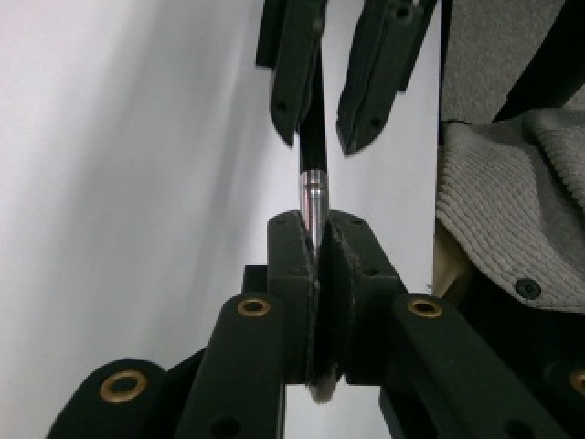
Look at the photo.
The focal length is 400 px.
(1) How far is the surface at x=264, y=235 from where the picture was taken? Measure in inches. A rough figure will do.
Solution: 8 inches
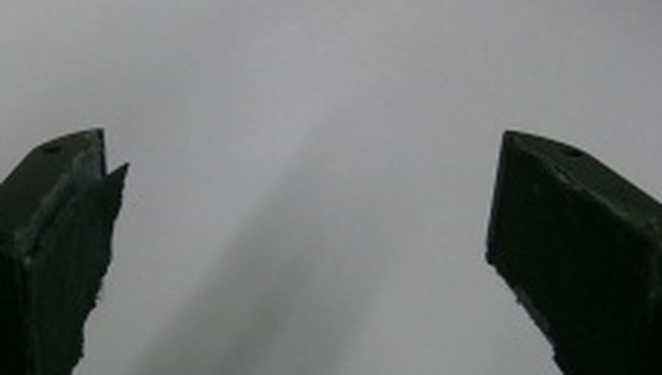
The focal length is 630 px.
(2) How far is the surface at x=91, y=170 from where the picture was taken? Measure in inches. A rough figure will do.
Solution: 4 inches
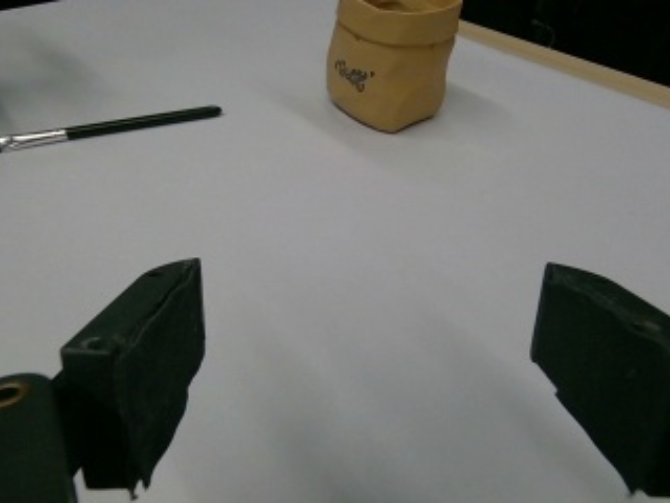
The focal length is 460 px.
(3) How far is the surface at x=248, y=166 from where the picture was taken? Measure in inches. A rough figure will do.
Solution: 11 inches
